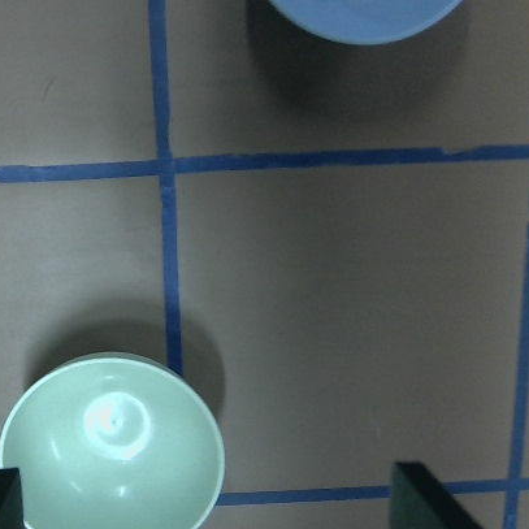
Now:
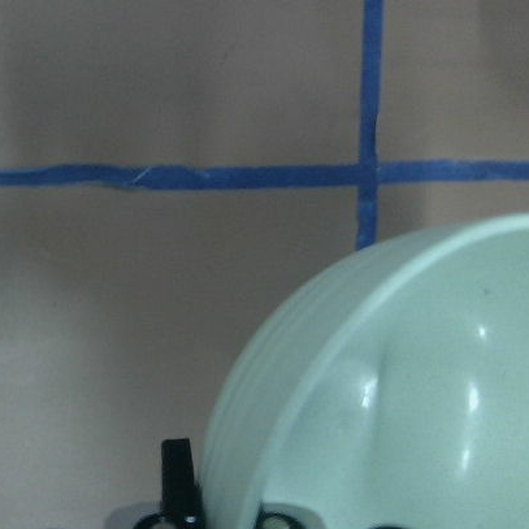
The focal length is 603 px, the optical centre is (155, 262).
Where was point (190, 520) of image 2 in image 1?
on the gripper
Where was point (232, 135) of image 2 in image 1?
[57, 143]
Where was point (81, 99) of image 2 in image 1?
out of view
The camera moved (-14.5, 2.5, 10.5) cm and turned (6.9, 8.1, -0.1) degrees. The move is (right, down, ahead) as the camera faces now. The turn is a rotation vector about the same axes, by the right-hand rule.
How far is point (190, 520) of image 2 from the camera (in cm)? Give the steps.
In image 1: it moves with the camera, so can't triangulate
Depth ≈ 11.8 cm
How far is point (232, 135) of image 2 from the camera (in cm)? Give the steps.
In image 1: (57, 143)
Lens distortion: small
With the camera's turn undone = (57, 143) rotated by (-6.9, -8.1, 0.1) degrees = (-31, 214)
Shift in x = -31 - 232 = -263 px
Pixels from centre = -31 - 155 = -186 px
Depth = (focal length * move right - pixels from centre * move ahead) / shift = (603 * (-14.5) - (-186) * 10.5) / (-263) = (-8743.5 - (-1953)) / (-263) = -6790.5 / (-263) = 25.8 cm
